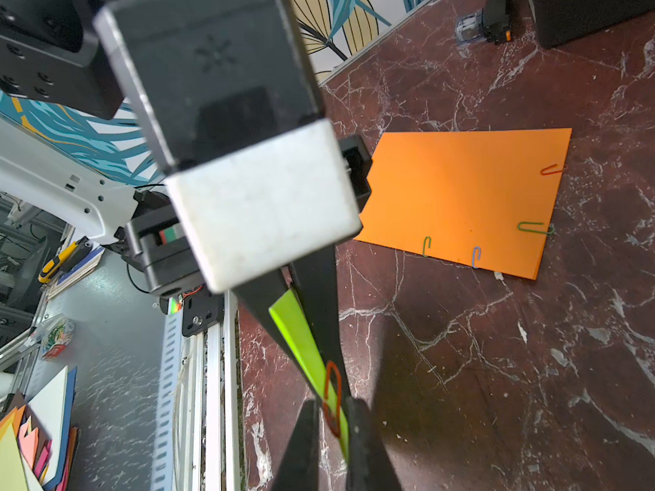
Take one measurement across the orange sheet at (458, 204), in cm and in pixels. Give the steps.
Physical size ~ 14.5 cm
Edges: (446, 259), (474, 132)
Size in the image = sqrt((474 - 446)**2 + (259 - 132)**2) = 130 px
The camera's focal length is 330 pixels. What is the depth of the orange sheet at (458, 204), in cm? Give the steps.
Distance = focal length * physical size / size in the image = 330 * 14.5 / 130 = 36.8 cm
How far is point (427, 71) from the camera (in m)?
0.465
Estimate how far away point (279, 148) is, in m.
0.063
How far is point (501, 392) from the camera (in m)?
0.261
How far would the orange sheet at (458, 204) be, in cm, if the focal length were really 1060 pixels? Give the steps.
Distance = focal length * physical size / size in the image = 1060 * 14.5 / 130 = 118.2 cm
